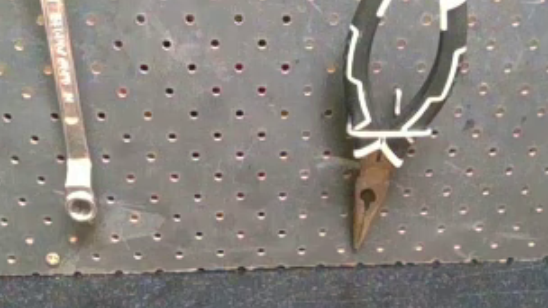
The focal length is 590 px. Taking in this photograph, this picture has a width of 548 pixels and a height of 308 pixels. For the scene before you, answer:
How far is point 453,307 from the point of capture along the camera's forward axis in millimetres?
343

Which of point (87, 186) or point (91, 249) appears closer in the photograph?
point (87, 186)

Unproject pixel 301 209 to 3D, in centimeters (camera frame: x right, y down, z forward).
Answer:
(1.7, 3.5, 36.2)

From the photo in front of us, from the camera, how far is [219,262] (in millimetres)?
369

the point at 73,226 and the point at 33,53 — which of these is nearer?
the point at 33,53

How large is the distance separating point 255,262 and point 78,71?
0.16m

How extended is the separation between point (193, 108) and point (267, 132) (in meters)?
0.04

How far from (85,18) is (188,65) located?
0.06m

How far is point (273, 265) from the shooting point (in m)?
0.37

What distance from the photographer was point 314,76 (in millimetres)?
334

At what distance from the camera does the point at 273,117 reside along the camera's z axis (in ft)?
1.12

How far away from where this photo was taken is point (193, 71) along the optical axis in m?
0.33

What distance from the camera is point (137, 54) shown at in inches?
12.65

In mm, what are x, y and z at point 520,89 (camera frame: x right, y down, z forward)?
(144, -37, 347)

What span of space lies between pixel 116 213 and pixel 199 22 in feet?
0.41

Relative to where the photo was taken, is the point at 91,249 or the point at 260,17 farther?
the point at 91,249

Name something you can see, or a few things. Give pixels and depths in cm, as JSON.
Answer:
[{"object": "silver metal wrench", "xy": [62, 44], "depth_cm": 30.9}]

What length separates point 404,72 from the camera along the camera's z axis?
0.34 m
